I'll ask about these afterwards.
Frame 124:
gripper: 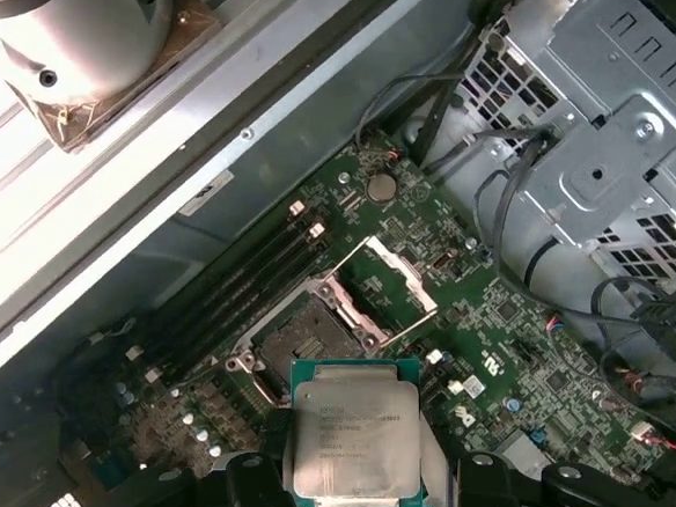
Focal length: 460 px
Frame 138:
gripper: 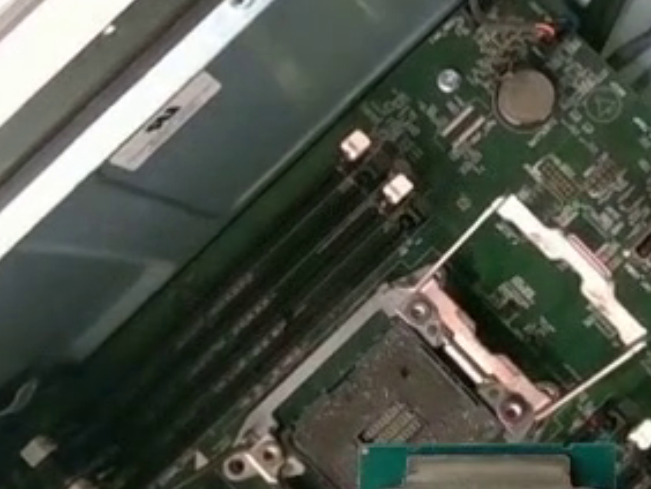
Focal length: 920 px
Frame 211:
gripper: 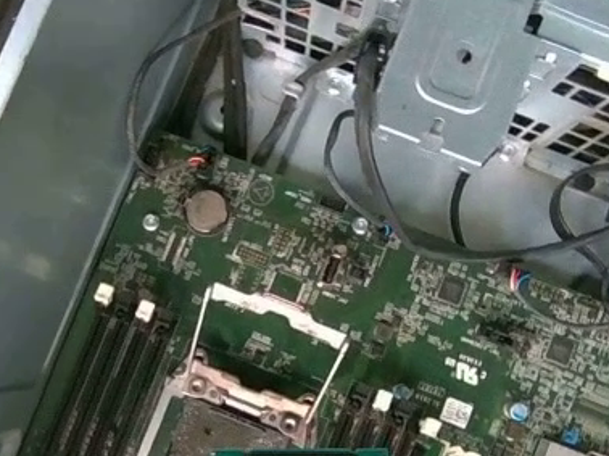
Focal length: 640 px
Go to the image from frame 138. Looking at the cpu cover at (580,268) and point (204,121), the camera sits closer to point (204,121).
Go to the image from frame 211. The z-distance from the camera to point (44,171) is 0.22 meters.
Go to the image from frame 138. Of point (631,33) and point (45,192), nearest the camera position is point (45,192).
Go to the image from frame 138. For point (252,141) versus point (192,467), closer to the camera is point (252,141).
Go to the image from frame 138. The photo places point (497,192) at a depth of 0.32 meters.
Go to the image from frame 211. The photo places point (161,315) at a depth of 0.28 meters.
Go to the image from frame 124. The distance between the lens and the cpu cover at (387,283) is 0.32 meters.
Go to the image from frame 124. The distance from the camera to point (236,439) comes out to 0.32 meters.
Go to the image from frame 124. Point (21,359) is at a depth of 0.22 meters.
